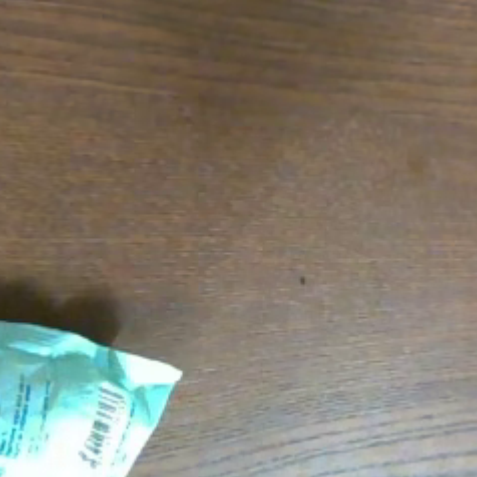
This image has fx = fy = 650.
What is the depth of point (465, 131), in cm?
28.7
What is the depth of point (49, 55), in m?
0.217
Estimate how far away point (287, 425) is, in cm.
26.0
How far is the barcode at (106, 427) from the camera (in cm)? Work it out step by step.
Real size: about 2.4 cm
Endpoints: (95, 468), (117, 389)
Size in pixels = sqrt((117 - 95)^2 + (468 - 389)^2) = 82 px
Depth = focal length * real size / size in pixels = 650 * 2.4 / 82 = 19.0 cm
